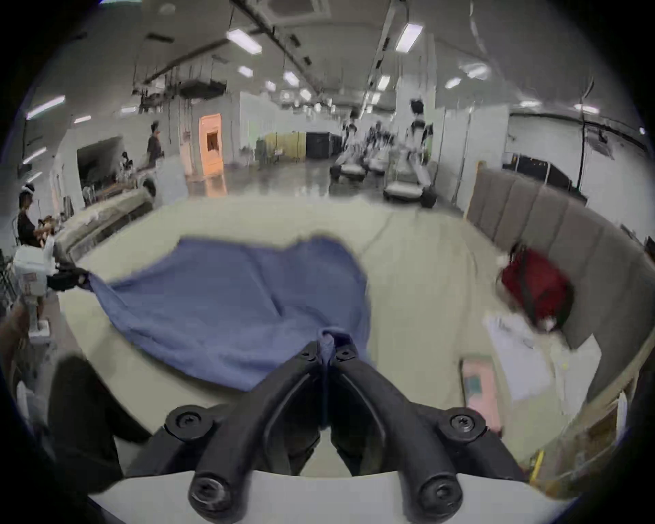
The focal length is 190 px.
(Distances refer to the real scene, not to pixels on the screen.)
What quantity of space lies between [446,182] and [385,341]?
3788 millimetres

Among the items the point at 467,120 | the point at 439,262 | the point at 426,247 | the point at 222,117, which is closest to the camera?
the point at 439,262

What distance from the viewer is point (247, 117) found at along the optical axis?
17.625 feet

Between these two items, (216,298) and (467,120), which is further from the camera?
(467,120)

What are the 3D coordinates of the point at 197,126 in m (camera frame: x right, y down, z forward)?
(-5.087, -5.297, 5.152)

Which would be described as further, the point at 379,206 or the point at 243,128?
the point at 243,128

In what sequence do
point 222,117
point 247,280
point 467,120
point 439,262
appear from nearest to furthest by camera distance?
point 247,280 < point 439,262 < point 467,120 < point 222,117

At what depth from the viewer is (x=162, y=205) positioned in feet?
6.615

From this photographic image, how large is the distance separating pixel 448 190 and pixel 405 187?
1441mm

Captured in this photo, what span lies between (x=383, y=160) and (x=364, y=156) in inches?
19.05

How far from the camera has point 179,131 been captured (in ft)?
15.348

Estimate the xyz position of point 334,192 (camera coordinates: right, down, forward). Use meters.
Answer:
(0.117, -1.150, 3.040)

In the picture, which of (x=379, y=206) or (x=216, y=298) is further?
(x=379, y=206)

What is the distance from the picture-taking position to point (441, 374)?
0.246 metres

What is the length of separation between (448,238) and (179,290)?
0.908m

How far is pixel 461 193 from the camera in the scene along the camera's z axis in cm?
252.3

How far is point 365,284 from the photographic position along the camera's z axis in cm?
42.5

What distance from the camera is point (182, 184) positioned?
2.264m

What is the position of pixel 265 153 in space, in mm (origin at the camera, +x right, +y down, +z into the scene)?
(-1989, -3486, 5338)

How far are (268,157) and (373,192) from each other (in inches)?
169.84

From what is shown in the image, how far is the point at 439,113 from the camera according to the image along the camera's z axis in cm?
274.1

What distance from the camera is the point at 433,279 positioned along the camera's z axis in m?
0.458

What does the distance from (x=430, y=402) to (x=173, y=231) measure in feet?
3.302
